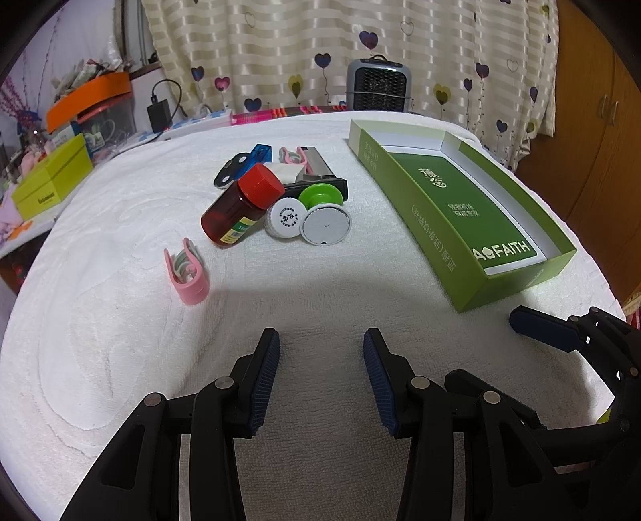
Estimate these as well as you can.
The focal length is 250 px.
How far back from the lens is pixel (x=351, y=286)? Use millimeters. 147 millimeters
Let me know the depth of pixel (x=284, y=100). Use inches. 22.3 inches
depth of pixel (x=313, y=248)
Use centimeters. 16.7 centimeters
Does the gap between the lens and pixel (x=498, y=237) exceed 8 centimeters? yes
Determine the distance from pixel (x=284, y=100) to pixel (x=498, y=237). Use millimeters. 651 millimeters
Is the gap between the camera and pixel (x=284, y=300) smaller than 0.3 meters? yes
